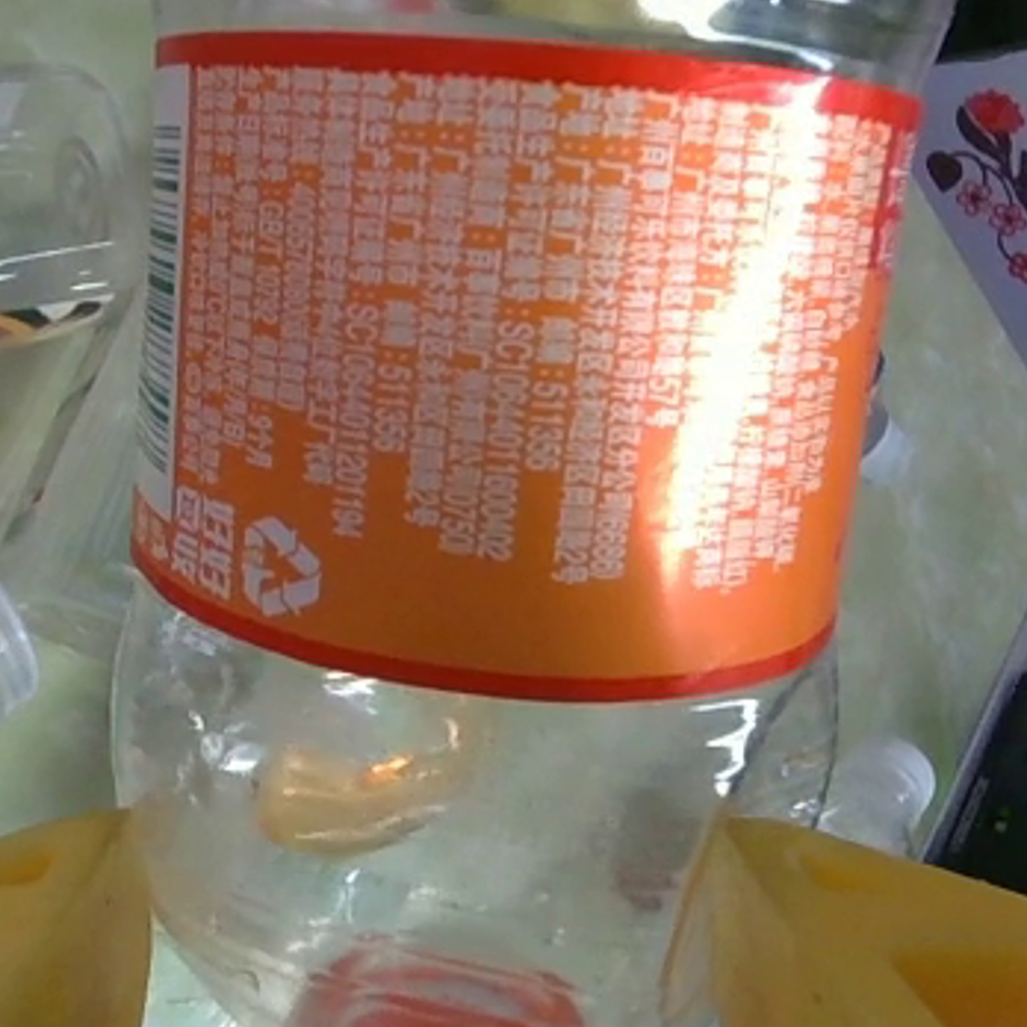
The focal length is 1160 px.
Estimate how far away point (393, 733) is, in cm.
8.3
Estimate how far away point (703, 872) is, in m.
0.09
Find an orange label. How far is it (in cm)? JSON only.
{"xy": [514, 314], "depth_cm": 7.4}
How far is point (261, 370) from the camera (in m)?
0.08
